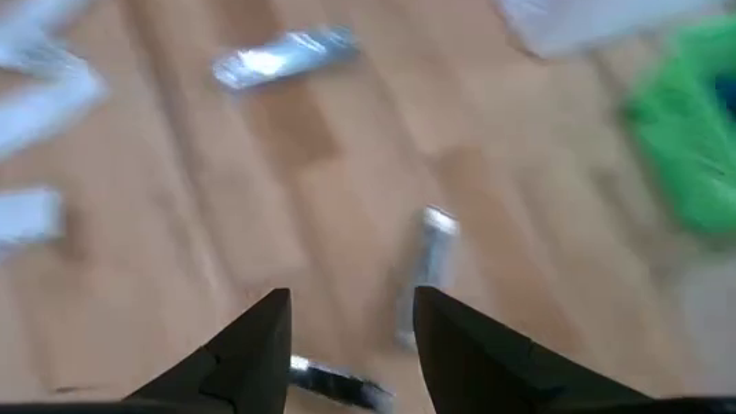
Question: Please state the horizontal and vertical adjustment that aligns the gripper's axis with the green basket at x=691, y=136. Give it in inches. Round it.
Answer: right: 7 inches, up: 1 inch

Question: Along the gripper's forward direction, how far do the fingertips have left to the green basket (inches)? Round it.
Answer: approximately 6 inches

